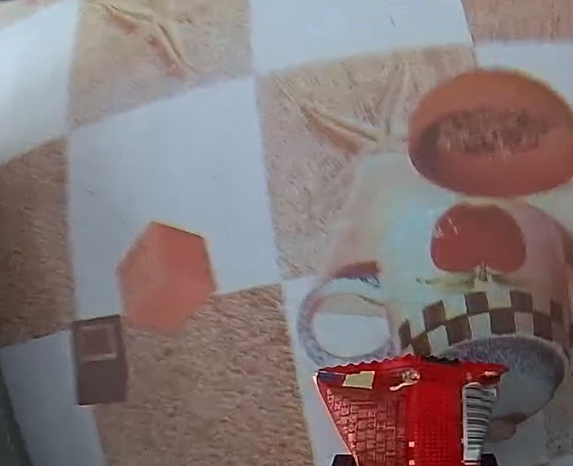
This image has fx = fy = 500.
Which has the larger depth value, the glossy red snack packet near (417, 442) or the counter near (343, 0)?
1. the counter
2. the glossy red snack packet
1
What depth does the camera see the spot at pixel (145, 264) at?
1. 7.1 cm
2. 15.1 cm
2
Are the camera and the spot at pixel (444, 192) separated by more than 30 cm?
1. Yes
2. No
2
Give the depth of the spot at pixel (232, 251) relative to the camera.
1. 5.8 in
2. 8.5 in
1
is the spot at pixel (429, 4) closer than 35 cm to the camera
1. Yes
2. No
1
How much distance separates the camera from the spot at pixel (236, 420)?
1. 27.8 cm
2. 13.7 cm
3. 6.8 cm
2
